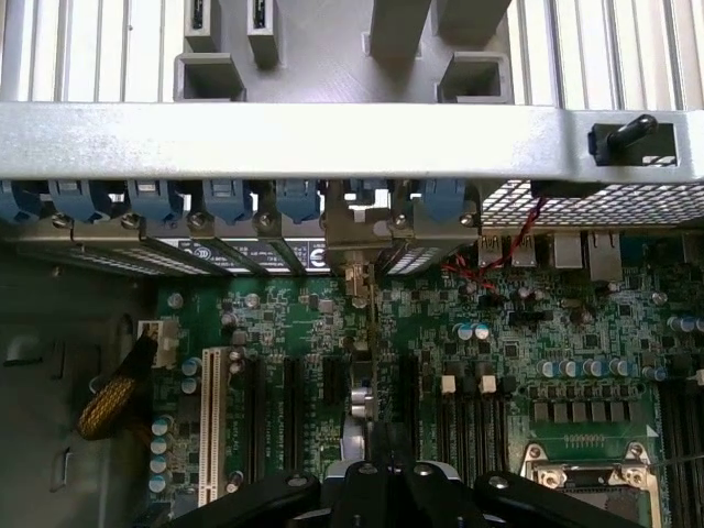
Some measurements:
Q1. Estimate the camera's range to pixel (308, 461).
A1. Roughly 0.228 m

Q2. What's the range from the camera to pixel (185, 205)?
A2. Roughly 0.129 m

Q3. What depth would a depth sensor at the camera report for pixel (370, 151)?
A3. Roughly 0.090 m

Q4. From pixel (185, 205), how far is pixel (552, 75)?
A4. Roughly 0.266 m

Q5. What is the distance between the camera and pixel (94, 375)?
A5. Roughly 0.189 m

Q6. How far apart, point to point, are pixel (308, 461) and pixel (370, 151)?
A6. Roughly 0.188 m

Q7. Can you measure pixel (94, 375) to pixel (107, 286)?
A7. Roughly 0.040 m

